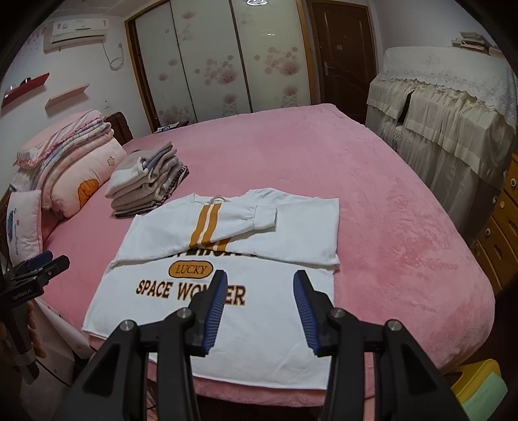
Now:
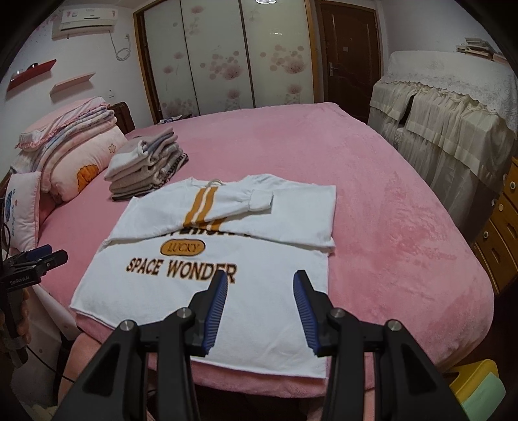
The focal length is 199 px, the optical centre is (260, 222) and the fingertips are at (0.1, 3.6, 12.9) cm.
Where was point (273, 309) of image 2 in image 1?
[283, 329]
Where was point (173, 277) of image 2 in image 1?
[183, 300]
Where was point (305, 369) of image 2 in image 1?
[314, 382]
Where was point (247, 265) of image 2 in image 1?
[256, 286]
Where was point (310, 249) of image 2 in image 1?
[316, 267]
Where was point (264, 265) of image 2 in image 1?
[272, 286]
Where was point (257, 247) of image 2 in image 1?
[264, 267]
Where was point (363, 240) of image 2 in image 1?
[367, 255]
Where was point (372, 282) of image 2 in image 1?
[377, 297]
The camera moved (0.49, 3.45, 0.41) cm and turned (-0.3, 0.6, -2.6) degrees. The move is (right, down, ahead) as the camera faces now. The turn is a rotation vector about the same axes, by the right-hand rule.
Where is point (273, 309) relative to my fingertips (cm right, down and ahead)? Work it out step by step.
Match in image 1: (283, 329)
Lens distortion: too large to triangulate
Depth by eye ≈ 25.0 cm
Right of the camera ≈ 1.8 cm
Down from the camera ≈ 11.7 cm
Offset = (right, down, depth) - fingertips = (1.8, 11.7, 25.0) - (0.1, 3.6, 12.9) = (1.7, 8.1, 12.1) cm
Between the fingers? no
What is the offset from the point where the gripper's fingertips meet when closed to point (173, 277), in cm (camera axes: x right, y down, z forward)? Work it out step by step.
Match in image 1: (183, 300)
Lens distortion: too large to triangulate
Depth by eye ≈ 30.3 cm
Right of the camera ≈ -14.7 cm
Down from the camera ≈ 9.2 cm
Offset = (right, down, depth) - fingertips = (-14.7, 9.2, 30.3) - (0.1, 3.6, 12.9) = (-14.8, 5.6, 17.4) cm
Between the fingers? no
